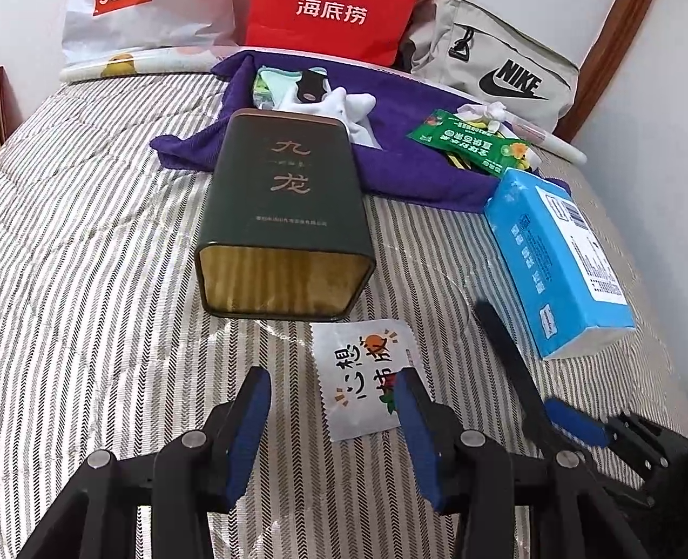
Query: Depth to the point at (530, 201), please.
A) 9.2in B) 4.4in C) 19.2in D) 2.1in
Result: A
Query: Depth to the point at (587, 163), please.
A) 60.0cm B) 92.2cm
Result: A
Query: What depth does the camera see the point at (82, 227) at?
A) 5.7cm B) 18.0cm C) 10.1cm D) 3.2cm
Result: B
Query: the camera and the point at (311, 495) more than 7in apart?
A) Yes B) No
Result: B
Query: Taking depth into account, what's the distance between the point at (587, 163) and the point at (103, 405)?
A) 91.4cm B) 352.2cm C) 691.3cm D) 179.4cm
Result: A
